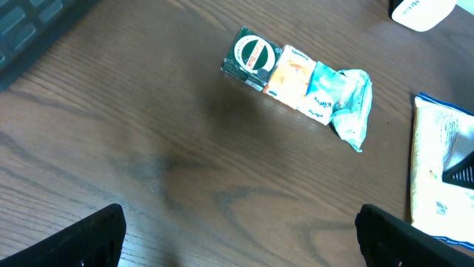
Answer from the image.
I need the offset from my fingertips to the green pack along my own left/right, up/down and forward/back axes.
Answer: 1.3 centimeters right, then 1.9 centimeters up, then 24.2 centimeters forward
